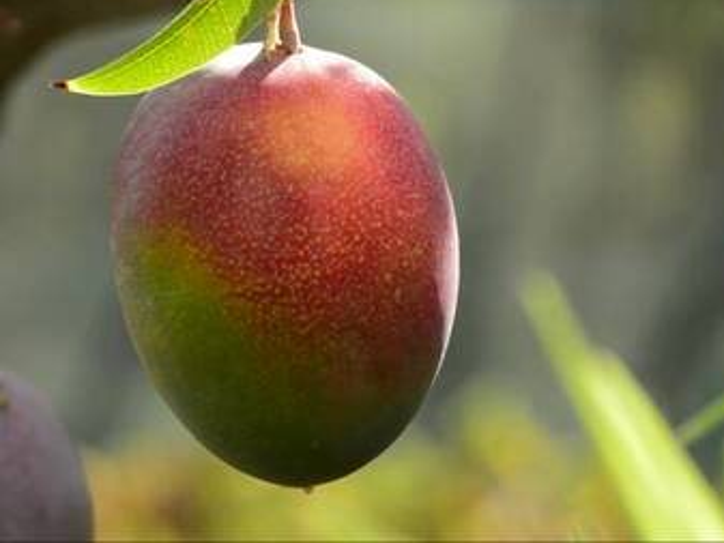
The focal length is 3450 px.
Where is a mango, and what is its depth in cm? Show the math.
Pixel: (284, 260)
Endpoints: (250, 46), (319, 483)
Size in the image = √((319 - 250)² + (483 - 46)²) = 442 px
True size ≈ 11.5 cm
Depth = focal length × true size / size in the image = 3450 × 11.5 / 442 = 89.8 cm
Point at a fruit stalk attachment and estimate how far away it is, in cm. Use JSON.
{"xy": [284, 28], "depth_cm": 93.4}
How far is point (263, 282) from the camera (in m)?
0.882
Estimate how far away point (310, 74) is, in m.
0.915
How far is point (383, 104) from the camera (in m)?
0.920
